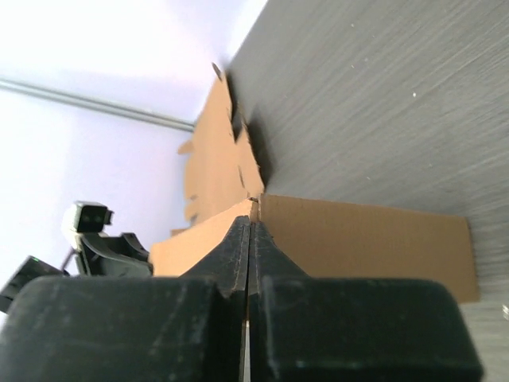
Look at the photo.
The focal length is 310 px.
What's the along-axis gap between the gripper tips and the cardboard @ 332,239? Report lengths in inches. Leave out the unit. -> 0.3
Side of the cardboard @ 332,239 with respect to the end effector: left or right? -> right
